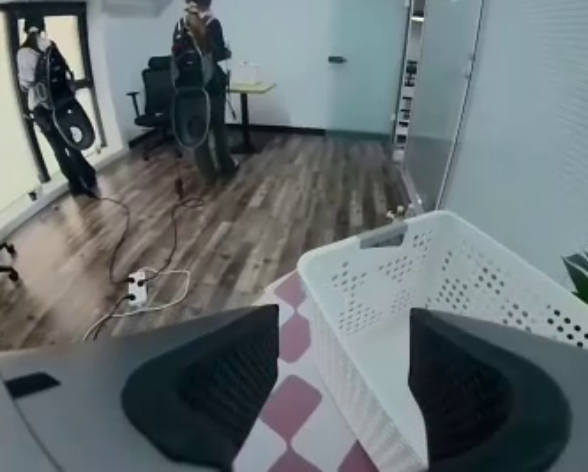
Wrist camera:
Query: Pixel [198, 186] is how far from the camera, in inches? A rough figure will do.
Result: Pixel [198, 186] sits 95 in from the camera.
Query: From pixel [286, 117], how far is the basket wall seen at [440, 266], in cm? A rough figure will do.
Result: Going straight from pixel [286, 117] to the basket wall seen at [440, 266] covers 339 cm.
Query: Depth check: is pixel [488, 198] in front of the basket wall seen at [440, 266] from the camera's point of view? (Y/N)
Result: N
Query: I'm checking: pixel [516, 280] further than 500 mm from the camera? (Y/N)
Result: N
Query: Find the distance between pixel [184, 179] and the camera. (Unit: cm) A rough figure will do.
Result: The z-distance from the camera to pixel [184, 179] is 254 cm.
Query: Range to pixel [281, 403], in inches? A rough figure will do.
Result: Seen from the camera, pixel [281, 403] lies at a depth of 15 in.
